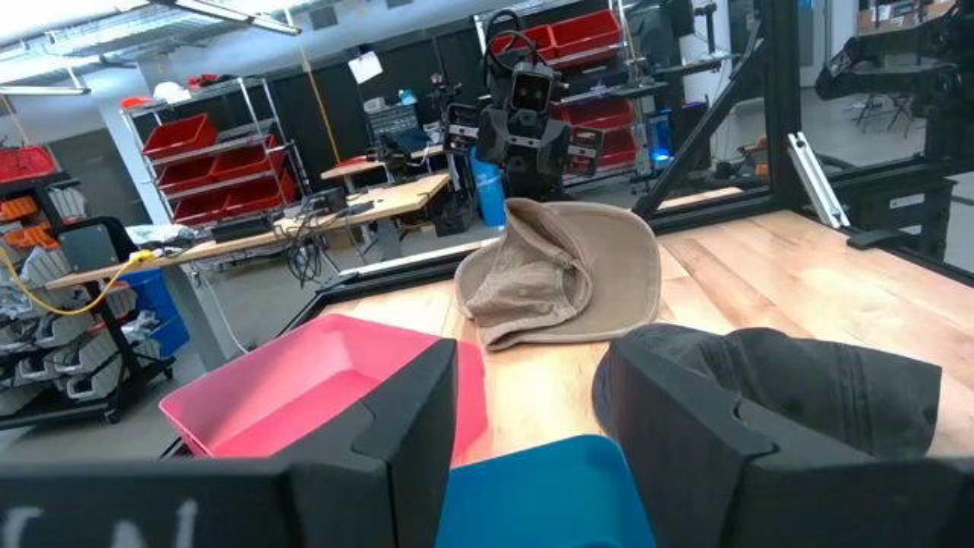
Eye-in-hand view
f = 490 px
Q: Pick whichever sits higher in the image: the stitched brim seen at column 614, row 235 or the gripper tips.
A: the stitched brim seen at column 614, row 235
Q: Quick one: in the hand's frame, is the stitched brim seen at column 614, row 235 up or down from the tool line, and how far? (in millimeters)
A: 82 down
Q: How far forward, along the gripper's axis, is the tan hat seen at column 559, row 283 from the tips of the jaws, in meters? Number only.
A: 0.407
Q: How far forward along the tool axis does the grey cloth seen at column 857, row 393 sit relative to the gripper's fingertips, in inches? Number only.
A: 5.8
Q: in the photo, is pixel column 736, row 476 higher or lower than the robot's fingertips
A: lower
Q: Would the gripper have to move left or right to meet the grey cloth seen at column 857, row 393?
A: right
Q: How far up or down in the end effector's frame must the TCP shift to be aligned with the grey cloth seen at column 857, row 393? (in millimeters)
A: 104 down
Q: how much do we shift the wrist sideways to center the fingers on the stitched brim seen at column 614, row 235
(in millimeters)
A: 120 right
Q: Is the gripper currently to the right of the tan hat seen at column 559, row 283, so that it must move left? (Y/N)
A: N
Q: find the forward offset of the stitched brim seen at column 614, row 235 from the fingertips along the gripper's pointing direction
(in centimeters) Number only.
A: 41.9
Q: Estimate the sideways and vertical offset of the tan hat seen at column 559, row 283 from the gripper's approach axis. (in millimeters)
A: 62 right, then 133 down
